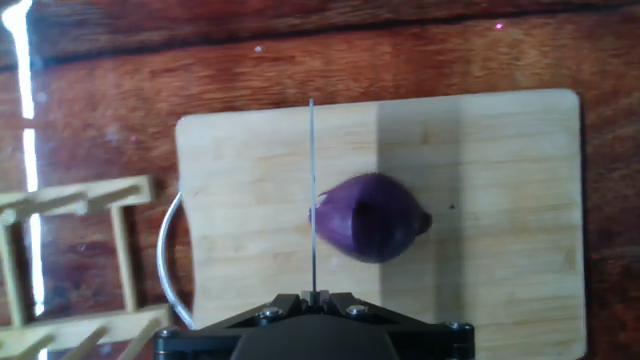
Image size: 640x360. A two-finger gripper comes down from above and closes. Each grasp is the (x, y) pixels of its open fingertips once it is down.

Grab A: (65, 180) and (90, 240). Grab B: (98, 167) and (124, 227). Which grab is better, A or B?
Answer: B

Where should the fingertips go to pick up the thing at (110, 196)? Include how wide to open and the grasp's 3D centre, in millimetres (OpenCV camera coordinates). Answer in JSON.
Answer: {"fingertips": [[101, 180], [115, 219]], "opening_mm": 33, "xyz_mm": [-171, 20, 363]}

